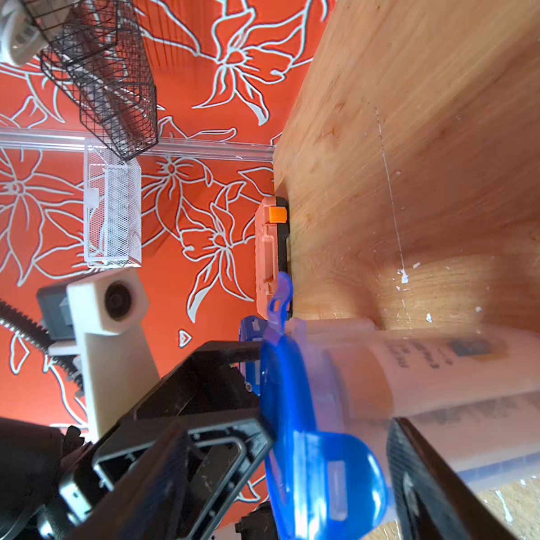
TCP approach distance the white bottle @ (452, 374) = 3.8 centimeters
the white bottle @ (452, 374) horizontal side vs hand = Right
